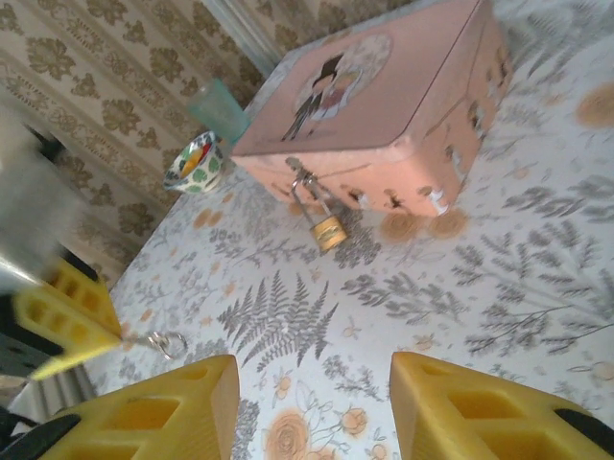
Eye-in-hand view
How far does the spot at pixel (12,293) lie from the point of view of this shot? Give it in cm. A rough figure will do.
As far as I can tell, the spot at pixel (12,293) is 16 cm from the camera.
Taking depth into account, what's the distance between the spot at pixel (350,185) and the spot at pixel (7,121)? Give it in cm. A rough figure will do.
The spot at pixel (350,185) and the spot at pixel (7,121) are 25 cm apart.
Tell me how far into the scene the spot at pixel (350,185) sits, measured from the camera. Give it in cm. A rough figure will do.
As far as I can tell, the spot at pixel (350,185) is 33 cm from the camera.
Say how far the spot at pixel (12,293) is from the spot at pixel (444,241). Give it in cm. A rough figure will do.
The vector from the spot at pixel (12,293) to the spot at pixel (444,241) has a length of 27 cm.
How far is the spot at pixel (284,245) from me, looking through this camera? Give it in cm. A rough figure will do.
The spot at pixel (284,245) sits 41 cm from the camera.
